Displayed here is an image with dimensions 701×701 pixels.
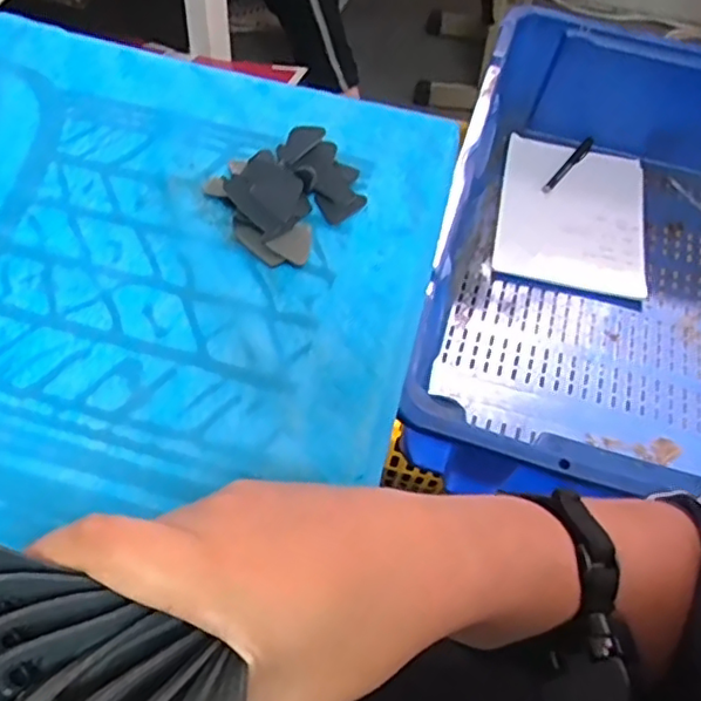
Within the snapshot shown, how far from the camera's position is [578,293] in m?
0.896

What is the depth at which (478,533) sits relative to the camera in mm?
240

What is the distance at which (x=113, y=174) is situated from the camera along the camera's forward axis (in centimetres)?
42.8

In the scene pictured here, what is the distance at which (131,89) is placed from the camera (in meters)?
0.471

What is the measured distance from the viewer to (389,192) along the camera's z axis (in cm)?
43.1

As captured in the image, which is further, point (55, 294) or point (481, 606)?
point (55, 294)

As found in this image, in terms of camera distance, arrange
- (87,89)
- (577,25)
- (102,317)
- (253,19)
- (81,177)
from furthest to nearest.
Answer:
(253,19) → (577,25) → (87,89) → (81,177) → (102,317)

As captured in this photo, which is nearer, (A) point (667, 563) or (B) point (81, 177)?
(A) point (667, 563)

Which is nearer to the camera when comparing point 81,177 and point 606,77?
point 81,177

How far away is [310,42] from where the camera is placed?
4.877 ft

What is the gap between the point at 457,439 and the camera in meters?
0.571

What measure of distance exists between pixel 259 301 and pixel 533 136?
2.698 ft

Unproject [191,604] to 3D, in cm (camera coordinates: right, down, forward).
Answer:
(-4.4, 7.0, 19.2)

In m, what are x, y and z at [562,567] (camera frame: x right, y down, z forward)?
(0.079, 0.081, 0.260)

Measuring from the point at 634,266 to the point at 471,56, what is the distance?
129.5cm

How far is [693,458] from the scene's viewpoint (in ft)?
2.502

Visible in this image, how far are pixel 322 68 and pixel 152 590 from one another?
148.9 centimetres

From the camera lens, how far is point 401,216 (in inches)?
16.52

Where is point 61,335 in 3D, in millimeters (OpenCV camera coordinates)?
(-150, -8, 361)

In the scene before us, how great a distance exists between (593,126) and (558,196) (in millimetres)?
147

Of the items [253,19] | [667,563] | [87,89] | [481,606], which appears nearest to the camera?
[481,606]

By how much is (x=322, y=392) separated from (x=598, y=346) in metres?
0.584

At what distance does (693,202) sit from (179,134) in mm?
846
